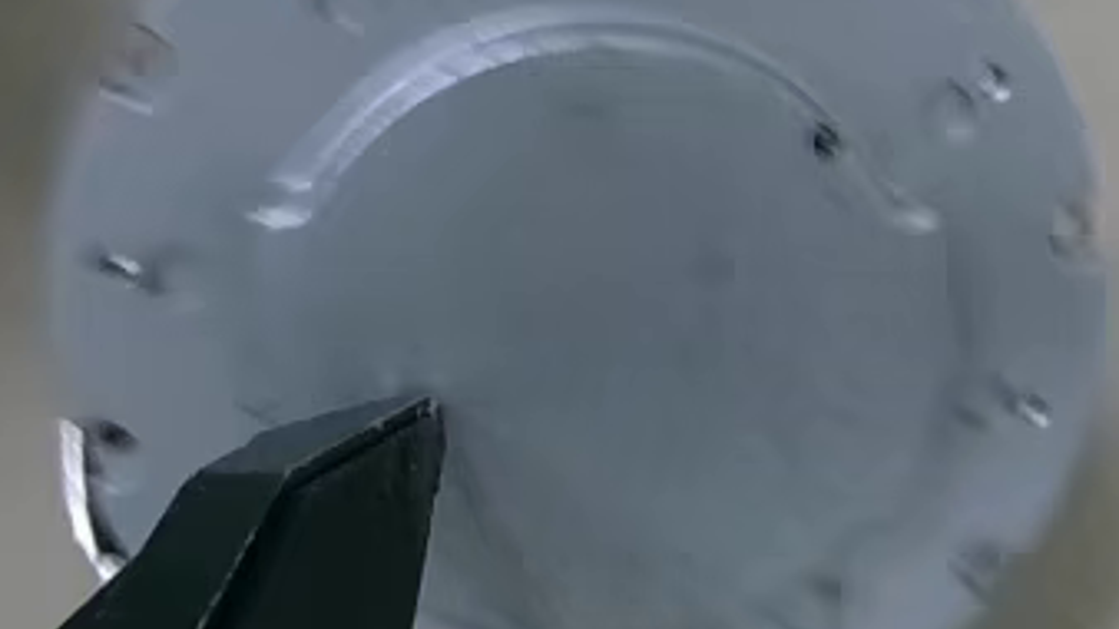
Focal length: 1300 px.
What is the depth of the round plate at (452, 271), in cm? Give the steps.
Physical span ≈ 8.9 cm
Edges: (56, 235), (1101, 332)
Apparent span = √((1101 − 56)² + (332 − 235)²) = 1049 px
Depth = focal length × physical span / apparent span = 1300 × 8.9 / 1049 = 11.0 cm
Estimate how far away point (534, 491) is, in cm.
11.1
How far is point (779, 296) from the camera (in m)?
0.110
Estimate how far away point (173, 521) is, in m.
0.073
